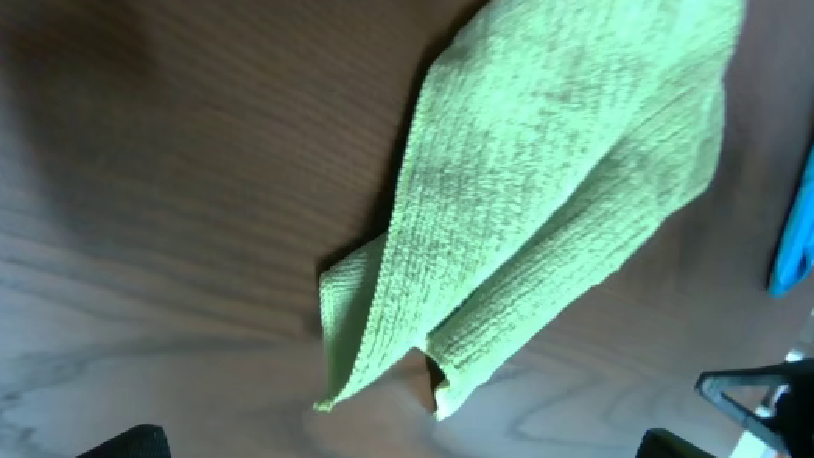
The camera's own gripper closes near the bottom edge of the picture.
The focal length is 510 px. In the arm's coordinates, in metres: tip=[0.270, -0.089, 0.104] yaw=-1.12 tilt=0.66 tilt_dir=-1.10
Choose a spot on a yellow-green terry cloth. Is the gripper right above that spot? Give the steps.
Yellow-green terry cloth: pixel (564, 145)
Going straight down, the gripper lands at: (192, 254)
Offset right in the picture ≈ 0.148 m
Offset up in the picture ≈ 0.028 m
Picture right, in the arm's axes = (cos(yaw), sin(yaw)) = (cos(-1.12), sin(-1.12)) = (0.436, -0.900)
Picture up, in the arm's axes = (-sin(yaw), cos(yaw)) = (0.900, 0.436)
Move = offset right * picture right + offset up * picture up = 0.148 * (0.436, -0.900) + 0.028 * (0.900, 0.436) = (0.090, -0.121) m
Target = tip + move = (0.270, -0.089) + (0.090, -0.121) = (0.360, -0.210) m
Distance to move = sqrt(0.090^2 + (-0.121)^2) = 0.151 m
Lined up (within 0.02 m)? 0.151 >= 0.02, so no
